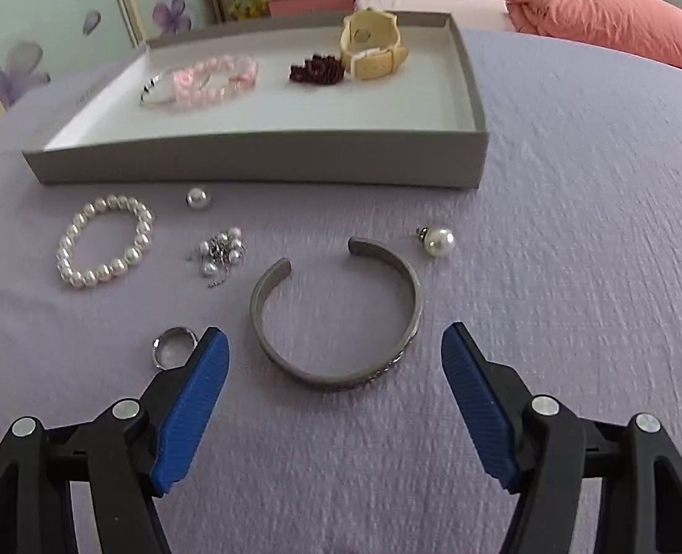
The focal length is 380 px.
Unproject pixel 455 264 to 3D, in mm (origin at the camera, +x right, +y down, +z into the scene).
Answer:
(49, -5, 160)

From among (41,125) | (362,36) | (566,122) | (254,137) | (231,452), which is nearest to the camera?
(231,452)

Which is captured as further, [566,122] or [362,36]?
[362,36]

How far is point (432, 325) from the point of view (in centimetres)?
14.5

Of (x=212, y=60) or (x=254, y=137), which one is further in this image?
(x=212, y=60)

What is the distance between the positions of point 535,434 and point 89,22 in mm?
1611

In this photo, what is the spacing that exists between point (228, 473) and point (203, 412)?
4.3 cm

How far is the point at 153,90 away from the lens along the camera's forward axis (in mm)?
296

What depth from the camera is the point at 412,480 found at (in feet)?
0.37

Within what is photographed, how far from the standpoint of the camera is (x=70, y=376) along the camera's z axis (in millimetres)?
142

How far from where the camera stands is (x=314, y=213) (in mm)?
184

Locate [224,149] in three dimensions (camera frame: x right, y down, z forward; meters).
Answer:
(-0.060, -0.065, 0.182)

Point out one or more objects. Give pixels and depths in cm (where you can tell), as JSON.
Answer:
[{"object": "tray", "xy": [262, 153], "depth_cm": 18.2}, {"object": "cuff", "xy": [336, 320], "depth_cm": 15.0}, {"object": "ring", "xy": [172, 344]}, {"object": "cloth", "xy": [616, 214], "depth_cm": 16.5}]

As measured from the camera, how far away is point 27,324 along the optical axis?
0.16 m

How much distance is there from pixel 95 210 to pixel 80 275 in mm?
55

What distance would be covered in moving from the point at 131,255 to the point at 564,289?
206mm

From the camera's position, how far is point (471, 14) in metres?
1.11

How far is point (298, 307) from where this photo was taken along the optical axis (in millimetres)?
155
